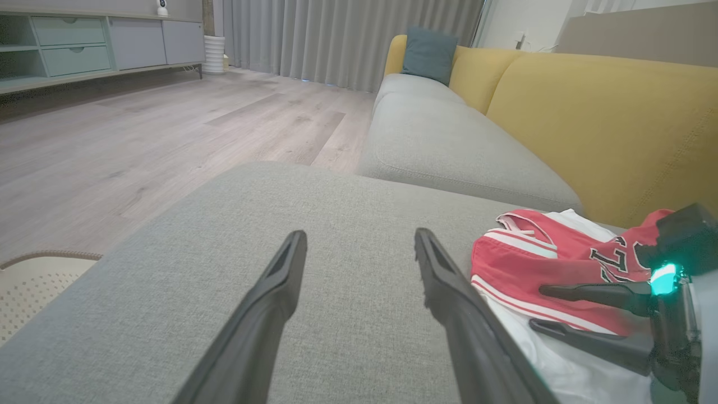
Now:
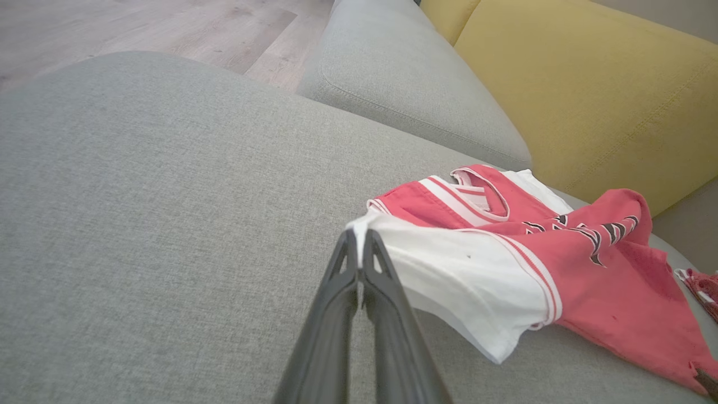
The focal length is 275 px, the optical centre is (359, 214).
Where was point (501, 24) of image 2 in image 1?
[525, 90]
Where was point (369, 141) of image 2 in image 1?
[423, 202]
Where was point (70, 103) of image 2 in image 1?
[233, 198]
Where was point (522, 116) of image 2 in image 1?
[563, 164]
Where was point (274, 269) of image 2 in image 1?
[373, 286]
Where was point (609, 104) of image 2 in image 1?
[642, 140]
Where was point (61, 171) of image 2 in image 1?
[240, 236]
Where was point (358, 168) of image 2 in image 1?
[418, 221]
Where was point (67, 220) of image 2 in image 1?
[251, 262]
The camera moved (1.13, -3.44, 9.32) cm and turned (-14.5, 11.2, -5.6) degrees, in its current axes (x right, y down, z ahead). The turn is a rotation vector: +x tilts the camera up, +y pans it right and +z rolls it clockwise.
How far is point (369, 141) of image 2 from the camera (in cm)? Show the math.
Match in image 1: (423, 202)
Lens distortion: small
Without the rotation = (423, 202) rotated by (14.5, -11.2, 5.6) degrees = (374, 135)
Disparity in y = 135 − 141 = -6 px, too small to triangulate
Estimated depth ≈ 32.1 cm
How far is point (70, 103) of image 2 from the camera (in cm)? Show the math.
Match in image 1: (233, 198)
Lens distortion: too large to triangulate
Estimated depth ≈ 21.2 cm
